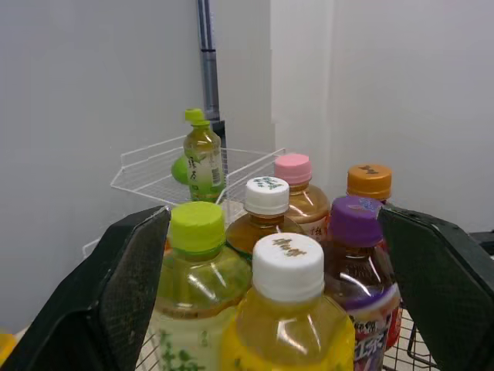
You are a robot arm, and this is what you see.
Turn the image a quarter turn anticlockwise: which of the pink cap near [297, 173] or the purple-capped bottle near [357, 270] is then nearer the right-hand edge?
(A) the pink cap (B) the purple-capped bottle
B

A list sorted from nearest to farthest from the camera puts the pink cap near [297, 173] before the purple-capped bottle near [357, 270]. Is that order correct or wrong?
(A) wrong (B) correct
A

